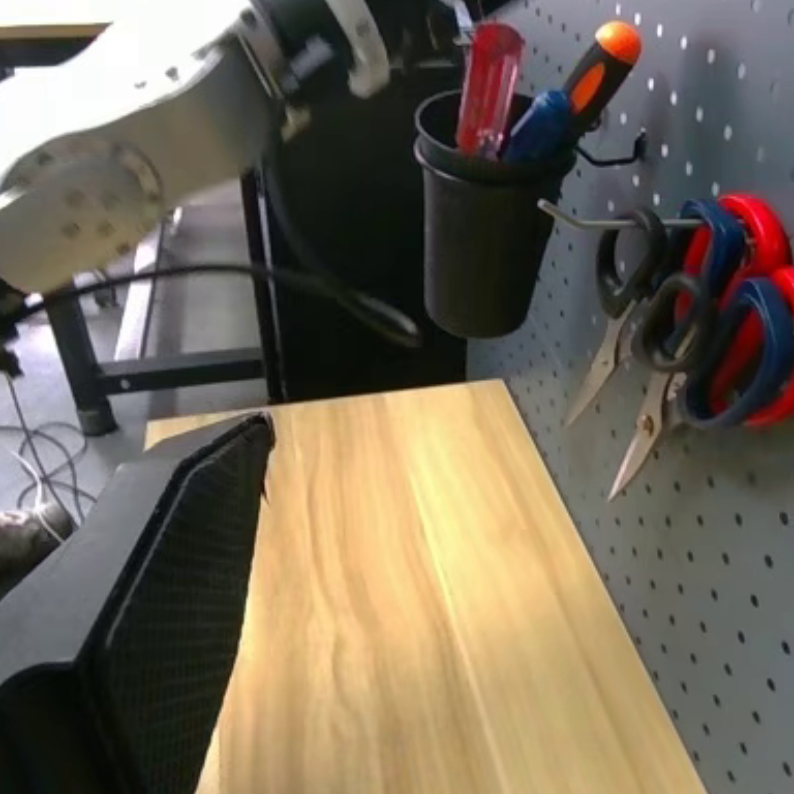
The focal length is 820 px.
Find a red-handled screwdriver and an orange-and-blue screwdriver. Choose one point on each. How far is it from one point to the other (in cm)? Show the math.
Red-handled screwdriver: at (491, 85), depth ≈ 34.0 cm
Orange-and-blue screwdriver: at (579, 77), depth ≈ 35.0 cm
Gap in the image plane ≈ 3.9 cm
Depth gap = 35.0 - 34.0 = 1.0 cm
Distance = sqrt(gap in the image plane^2 + depth gap^2) = sqrt(3.9^2 + 1.0^2) = 4.0 cm
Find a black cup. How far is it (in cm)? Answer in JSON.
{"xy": [482, 220], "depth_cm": 38.2}
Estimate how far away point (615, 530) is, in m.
0.468
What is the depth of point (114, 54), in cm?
27.1
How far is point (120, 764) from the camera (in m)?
0.066
